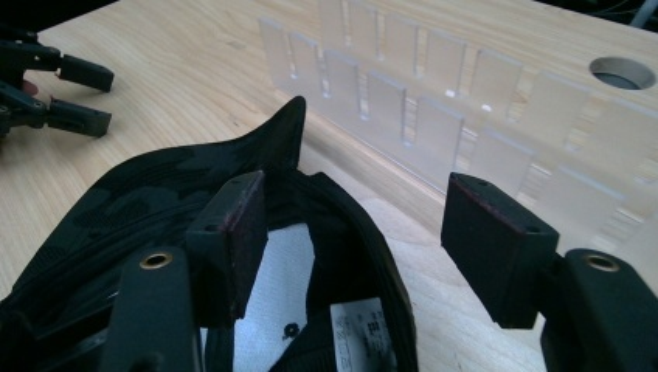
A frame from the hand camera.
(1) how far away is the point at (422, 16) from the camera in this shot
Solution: 379 mm
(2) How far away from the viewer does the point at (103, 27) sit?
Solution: 409 mm
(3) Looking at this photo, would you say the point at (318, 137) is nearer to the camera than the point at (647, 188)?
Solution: no
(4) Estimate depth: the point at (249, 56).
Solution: 348 mm
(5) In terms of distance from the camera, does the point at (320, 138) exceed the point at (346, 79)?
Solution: yes
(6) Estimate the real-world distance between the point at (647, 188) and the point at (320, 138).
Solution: 207 mm
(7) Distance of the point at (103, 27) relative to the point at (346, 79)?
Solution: 362 mm
